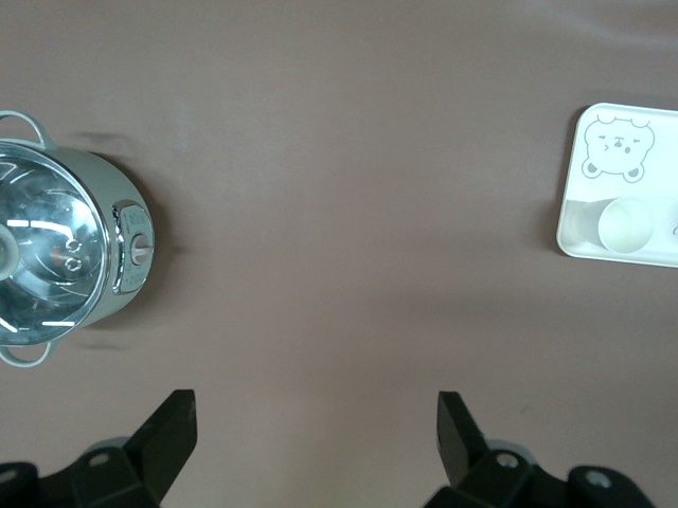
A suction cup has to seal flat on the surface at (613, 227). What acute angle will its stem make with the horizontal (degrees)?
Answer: 85
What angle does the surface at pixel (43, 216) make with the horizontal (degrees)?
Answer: 9
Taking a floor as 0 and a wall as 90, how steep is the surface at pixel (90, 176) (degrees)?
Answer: 84
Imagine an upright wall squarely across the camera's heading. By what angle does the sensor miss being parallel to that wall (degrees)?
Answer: 82
